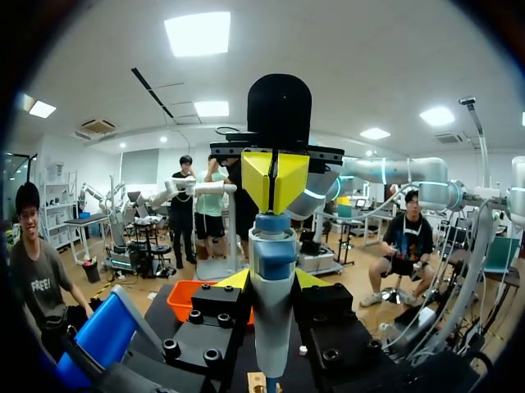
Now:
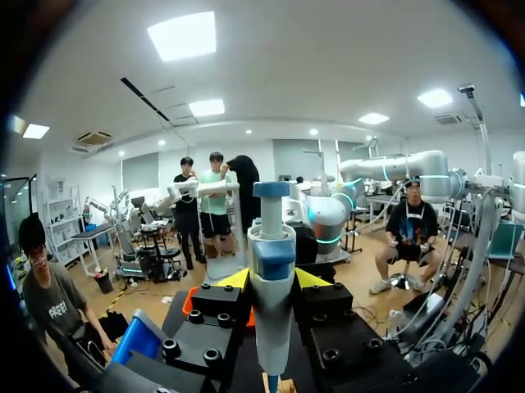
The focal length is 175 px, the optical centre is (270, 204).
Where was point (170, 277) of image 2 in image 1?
[158, 274]
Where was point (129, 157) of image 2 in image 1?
[129, 150]
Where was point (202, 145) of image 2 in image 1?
[202, 146]
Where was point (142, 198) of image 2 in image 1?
[138, 193]
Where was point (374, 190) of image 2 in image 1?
[370, 205]
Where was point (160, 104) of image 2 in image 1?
[166, 99]
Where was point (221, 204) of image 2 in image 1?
[216, 206]
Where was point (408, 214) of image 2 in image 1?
[404, 229]
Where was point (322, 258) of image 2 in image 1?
[314, 268]
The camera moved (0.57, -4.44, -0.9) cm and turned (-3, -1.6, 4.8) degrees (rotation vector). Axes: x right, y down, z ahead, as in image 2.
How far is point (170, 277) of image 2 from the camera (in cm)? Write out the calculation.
In image 1: (158, 274)
Lens distortion: too large to triangulate
Depth ≈ 203.4 cm
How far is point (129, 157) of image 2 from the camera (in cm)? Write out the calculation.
In image 1: (129, 150)
Lens distortion: too large to triangulate
Depth ≈ 421.4 cm
